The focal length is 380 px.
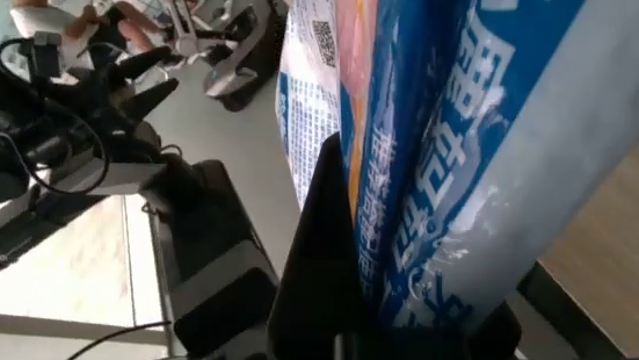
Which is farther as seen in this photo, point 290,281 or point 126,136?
point 126,136

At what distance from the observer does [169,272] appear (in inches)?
19.78

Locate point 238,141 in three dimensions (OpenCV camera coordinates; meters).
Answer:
(-0.440, -0.213, 2.074)

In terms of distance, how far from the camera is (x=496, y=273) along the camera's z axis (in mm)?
59

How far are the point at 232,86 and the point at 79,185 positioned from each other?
1620 mm

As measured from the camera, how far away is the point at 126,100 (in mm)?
480

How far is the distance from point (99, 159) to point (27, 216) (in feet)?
0.41

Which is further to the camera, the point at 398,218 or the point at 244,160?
the point at 244,160

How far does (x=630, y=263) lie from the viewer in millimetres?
343

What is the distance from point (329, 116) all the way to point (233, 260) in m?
0.40

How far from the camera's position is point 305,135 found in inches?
5.66

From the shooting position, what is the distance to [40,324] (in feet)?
4.86

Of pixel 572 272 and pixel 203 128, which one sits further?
pixel 203 128

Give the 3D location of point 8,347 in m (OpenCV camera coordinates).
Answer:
(-1.134, 0.611, 1.421)

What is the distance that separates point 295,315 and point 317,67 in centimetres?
8.3

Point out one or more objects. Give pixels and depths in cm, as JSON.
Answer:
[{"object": "package", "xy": [483, 135], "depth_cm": 5.1}]

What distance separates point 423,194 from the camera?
6.2 centimetres

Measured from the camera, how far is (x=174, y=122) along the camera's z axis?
2599 mm
